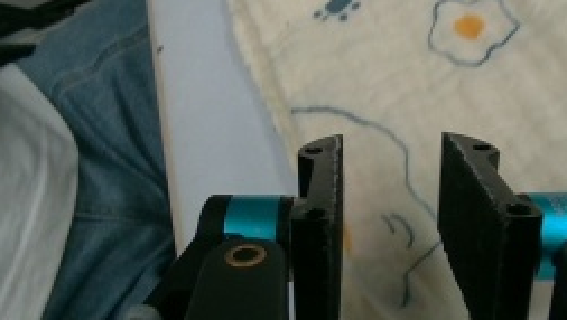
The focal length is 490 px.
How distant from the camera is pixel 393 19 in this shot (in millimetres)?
161

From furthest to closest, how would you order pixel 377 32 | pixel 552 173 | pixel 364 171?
pixel 377 32
pixel 364 171
pixel 552 173

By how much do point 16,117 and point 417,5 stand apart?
247mm

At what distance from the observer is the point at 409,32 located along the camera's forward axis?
15.5 cm

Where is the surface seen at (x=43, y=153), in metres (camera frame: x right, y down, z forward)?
(-0.133, -0.004, 0.291)

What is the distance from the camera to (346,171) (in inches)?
5.42

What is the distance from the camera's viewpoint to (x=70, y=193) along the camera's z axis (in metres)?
0.286

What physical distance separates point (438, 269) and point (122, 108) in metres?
0.267

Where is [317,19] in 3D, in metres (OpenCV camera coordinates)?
(0.013, -0.051, 0.175)

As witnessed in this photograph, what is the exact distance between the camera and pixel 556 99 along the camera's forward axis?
12.4 centimetres

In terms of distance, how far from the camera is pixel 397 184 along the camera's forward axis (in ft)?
0.425

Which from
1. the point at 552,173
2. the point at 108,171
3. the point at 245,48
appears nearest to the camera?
the point at 552,173

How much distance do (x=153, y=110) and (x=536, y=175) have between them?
26.2 centimetres

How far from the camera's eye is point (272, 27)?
7.15 inches

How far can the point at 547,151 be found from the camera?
0.118 metres

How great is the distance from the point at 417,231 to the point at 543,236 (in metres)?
0.052

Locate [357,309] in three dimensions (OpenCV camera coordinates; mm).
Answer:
(18, 36, 116)

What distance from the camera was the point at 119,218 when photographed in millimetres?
287

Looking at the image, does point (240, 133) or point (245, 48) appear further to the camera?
point (245, 48)

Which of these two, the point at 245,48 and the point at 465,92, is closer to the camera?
the point at 465,92

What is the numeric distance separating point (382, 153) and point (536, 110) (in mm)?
43

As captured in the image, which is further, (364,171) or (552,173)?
(364,171)
